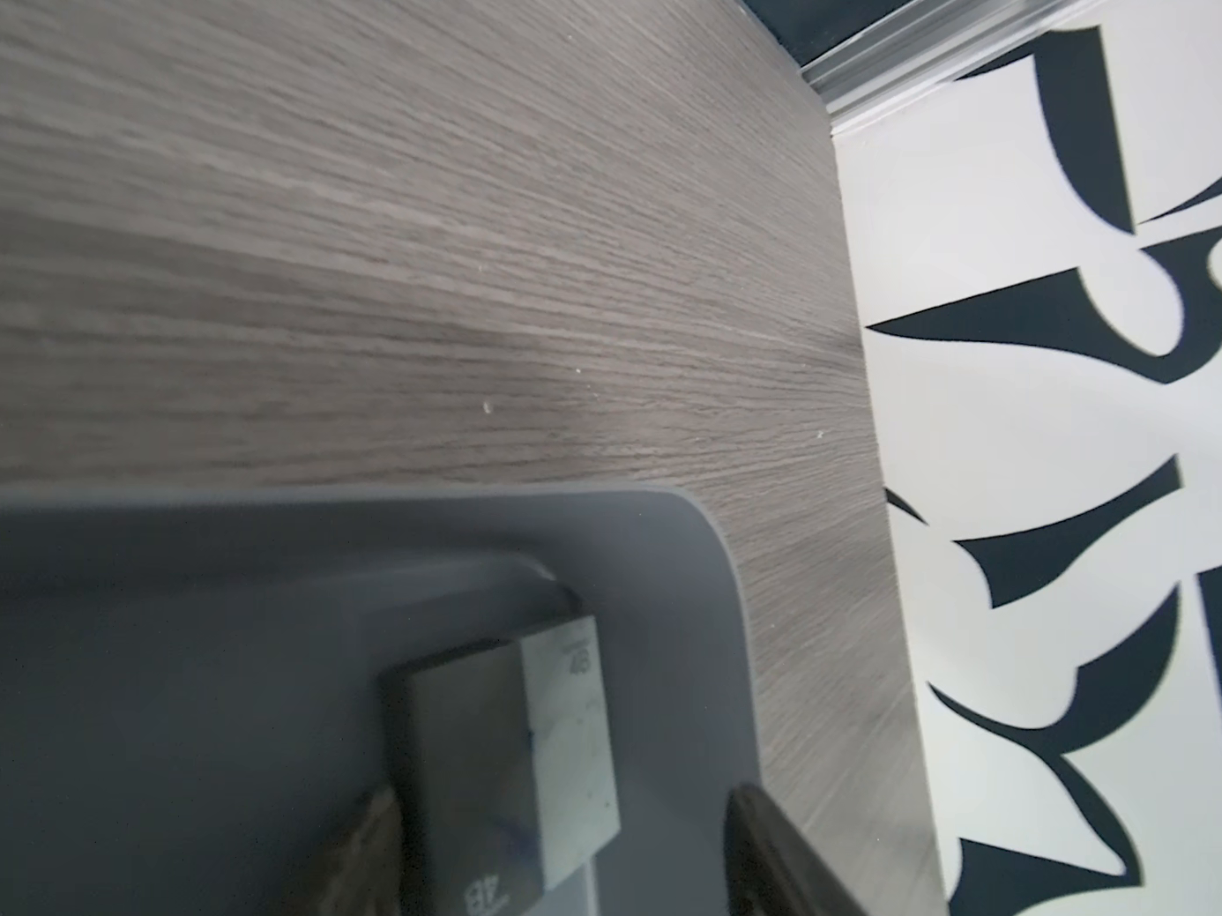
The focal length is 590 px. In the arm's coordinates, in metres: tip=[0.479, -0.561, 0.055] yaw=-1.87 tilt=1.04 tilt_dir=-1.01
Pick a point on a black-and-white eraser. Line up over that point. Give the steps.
Black-and-white eraser: at (495, 787)
Going straight down, the gripper lands at: (507, 812)
Error right in the image ≈ -0.002 m
Error up in the image ≈ 0.004 m
Image right, in the arm's axes = (cos(yaw), sin(yaw)) = (cos(-1.87), sin(-1.87)) = (-0.295, -0.956)
Image up, in the arm's axes = (-sin(yaw), cos(yaw)) = (0.956, -0.295)
Move = error right · image right + error up · image up = -0.002 · (-0.295, -0.956) + 0.004 · (0.956, -0.295) = (0.004, 0.001) m
New position = tip + move = (0.479, -0.561) + (0.004, 0.001) = (0.483, -0.560) m
Length of the move = √(0.004² + 0.001²) = 0.004 m
Lined up to begin with (within 0.02 m)? 0.004 < 0.02, so yes
